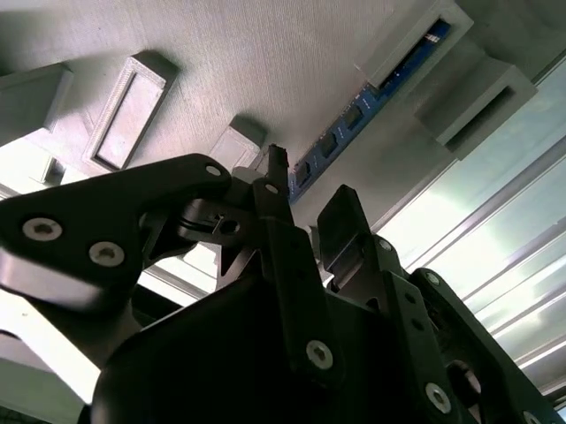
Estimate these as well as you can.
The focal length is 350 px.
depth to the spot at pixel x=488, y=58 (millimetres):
134
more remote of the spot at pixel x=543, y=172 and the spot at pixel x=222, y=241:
spot at pixel x=543, y=172
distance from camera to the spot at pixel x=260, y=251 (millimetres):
93
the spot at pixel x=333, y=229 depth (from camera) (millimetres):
145
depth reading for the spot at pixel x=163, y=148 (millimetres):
169
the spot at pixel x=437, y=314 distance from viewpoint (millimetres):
111
